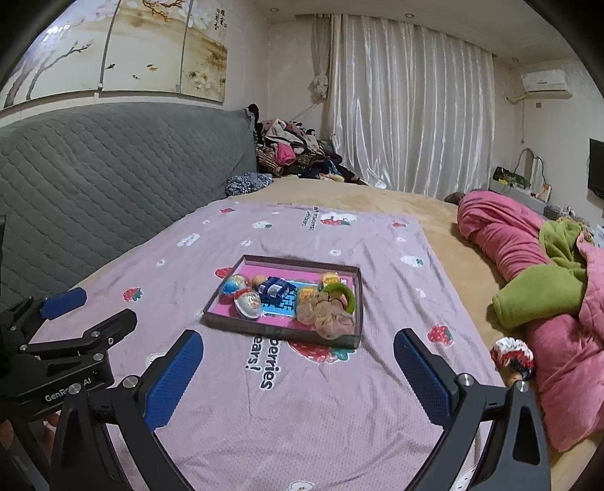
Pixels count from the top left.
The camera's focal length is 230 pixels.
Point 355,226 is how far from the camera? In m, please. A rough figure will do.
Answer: Approx. 0.86 m
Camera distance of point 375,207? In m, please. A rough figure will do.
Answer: Approx. 1.15 m
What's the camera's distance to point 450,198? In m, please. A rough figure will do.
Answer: Approx. 1.50 m
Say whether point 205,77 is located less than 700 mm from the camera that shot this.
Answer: Nope
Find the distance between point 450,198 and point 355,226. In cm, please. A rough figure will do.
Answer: Approx. 124 cm
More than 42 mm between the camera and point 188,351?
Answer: Yep
